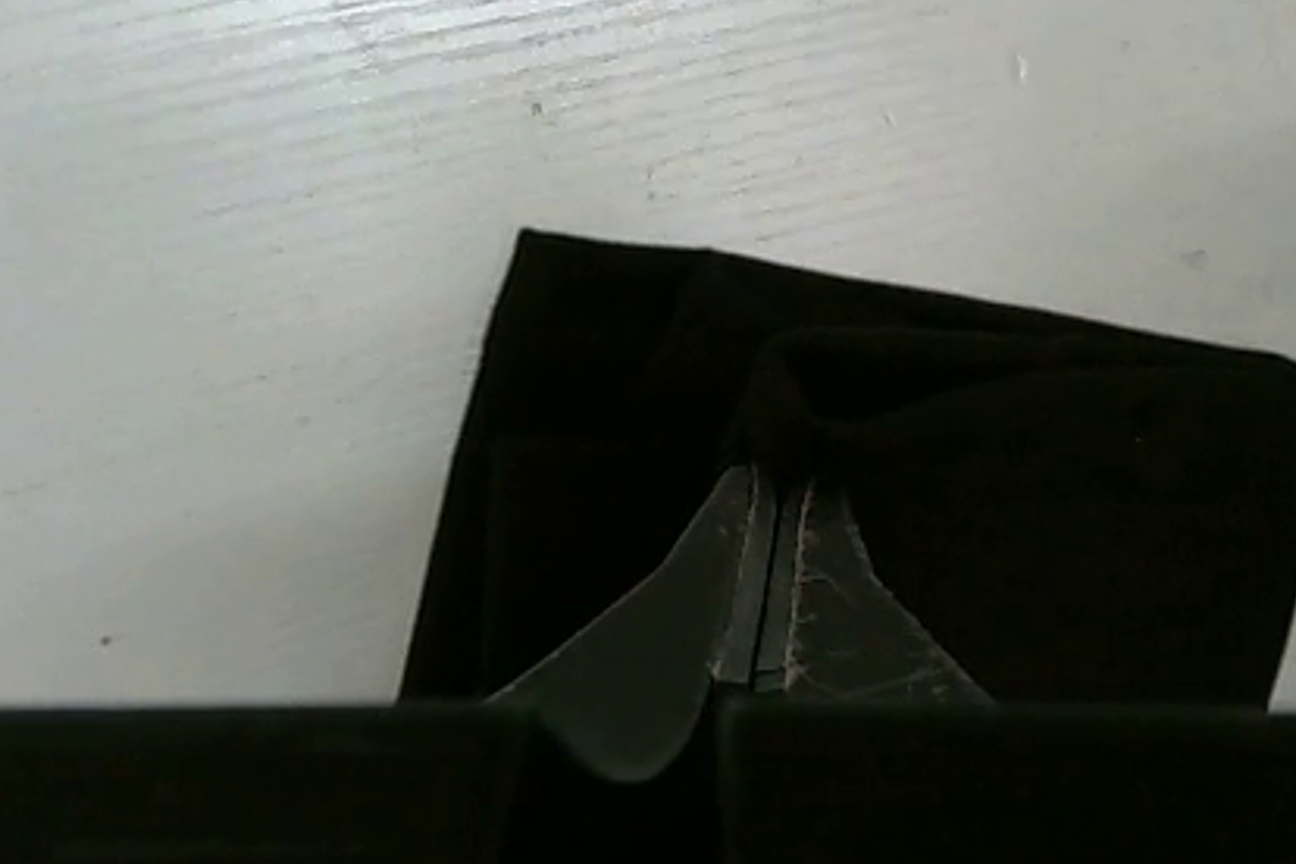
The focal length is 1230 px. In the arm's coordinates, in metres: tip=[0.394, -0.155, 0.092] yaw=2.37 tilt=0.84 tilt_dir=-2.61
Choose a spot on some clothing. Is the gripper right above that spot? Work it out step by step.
Clothing: at (1106, 511)
Going straight down, the gripper lands at: (688, 424)
Error right in the picture: about 0.083 m
Error up in the picture: about -0.020 m
Picture right, in the arm's axes = (cos(yaw), sin(yaw)) = (cos(2.37), sin(2.37)) = (-0.717, 0.697)
Picture up, in the arm's axes = (-sin(yaw), cos(yaw)) = (-0.697, -0.717)
Move = error right * picture right + error up * picture up = 0.083 * (-0.717, 0.697) + (-0.020) * (-0.697, -0.717) = (-0.046, 0.072) m
Target = tip + move = (0.394, -0.155) + (-0.046, 0.072) = (0.348, -0.083) m
Length of the move = sqrt((-0.046)^2 + 0.072^2) = 0.085 m
Lined up (within 0.02 m)? 0.085 >= 0.02, so no
